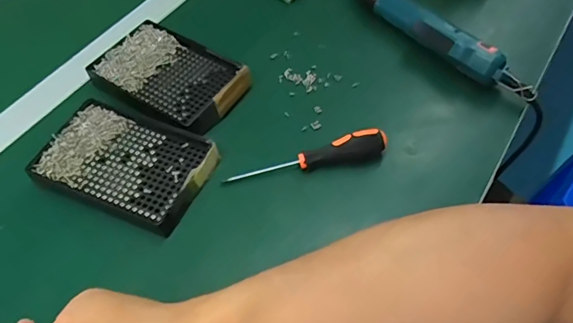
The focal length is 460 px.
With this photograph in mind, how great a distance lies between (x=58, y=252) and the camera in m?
0.373

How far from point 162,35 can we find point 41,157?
0.174 meters

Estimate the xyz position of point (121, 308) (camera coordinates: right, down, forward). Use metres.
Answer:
(-0.096, 0.085, 0.274)

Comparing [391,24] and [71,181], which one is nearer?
[71,181]

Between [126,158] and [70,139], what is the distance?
0.054 metres

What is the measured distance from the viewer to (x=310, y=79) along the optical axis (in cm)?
47.3

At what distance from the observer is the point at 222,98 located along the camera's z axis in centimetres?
44.1

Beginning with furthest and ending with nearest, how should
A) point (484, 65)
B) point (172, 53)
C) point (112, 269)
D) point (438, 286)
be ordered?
1. point (172, 53)
2. point (484, 65)
3. point (112, 269)
4. point (438, 286)

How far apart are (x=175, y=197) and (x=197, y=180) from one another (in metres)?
0.023

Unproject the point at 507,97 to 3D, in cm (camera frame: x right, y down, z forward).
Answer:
(22.0, -6.4, 44.8)

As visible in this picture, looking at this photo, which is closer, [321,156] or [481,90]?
[321,156]

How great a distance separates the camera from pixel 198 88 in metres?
0.458

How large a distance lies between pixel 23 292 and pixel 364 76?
1.188ft

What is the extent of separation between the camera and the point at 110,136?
0.428 meters

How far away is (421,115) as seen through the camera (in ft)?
1.518

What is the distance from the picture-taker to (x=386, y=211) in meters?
0.421

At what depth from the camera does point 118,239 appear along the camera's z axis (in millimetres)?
382

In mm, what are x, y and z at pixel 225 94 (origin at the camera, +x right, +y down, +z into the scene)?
(-57, -64, 441)

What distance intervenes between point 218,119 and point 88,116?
11.8cm

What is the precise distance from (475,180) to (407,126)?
8.4 centimetres

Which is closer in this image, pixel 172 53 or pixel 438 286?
pixel 438 286

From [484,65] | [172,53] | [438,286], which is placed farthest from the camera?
[172,53]

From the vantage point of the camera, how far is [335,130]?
0.444 metres
